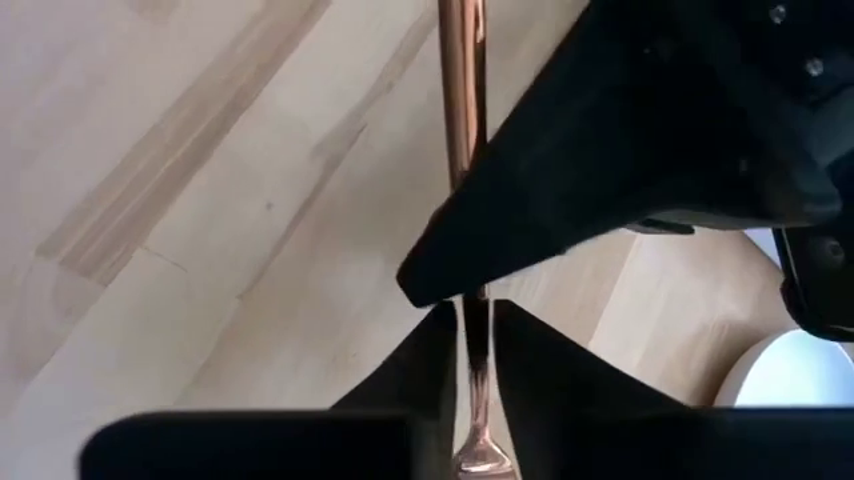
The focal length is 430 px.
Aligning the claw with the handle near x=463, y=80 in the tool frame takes 4 millimeters to the left and 56 millimeters up.
